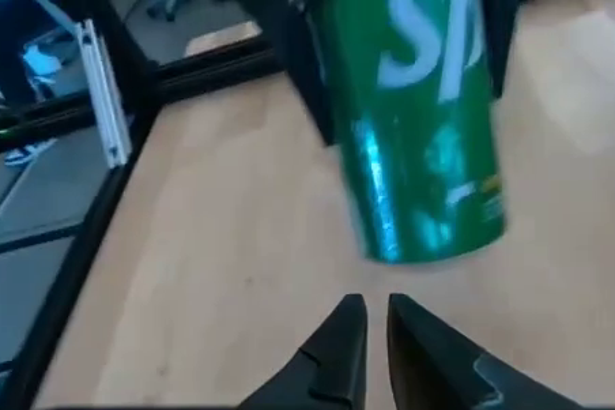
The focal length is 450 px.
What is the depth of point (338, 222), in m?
0.316
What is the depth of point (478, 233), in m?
0.165
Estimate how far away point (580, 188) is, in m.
0.278
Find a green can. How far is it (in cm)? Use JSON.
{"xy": [403, 49], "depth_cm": 14.6}
